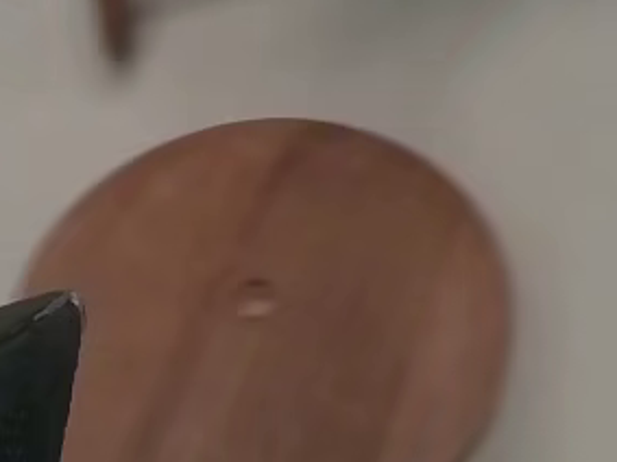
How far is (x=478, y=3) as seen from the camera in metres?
0.326

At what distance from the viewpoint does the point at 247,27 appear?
0.333m

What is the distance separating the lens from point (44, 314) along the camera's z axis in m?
0.090

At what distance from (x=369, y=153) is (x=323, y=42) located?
70 millimetres

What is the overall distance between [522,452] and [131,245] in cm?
12.5

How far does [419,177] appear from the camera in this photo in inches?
10.35

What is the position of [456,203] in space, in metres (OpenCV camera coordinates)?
(0.044, -0.008, 0.255)

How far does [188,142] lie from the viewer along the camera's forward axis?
28.3cm

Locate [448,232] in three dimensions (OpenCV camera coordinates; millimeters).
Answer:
(40, 0, 249)

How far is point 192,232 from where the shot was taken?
259 millimetres

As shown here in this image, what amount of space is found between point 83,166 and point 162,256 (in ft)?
0.203

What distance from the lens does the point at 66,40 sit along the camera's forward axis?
1.121 feet

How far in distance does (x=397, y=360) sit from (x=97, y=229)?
0.102 metres

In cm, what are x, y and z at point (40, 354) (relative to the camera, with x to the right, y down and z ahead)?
(-2.7, 1.3, 8.8)

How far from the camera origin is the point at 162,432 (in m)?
0.218

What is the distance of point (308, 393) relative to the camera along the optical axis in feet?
0.726
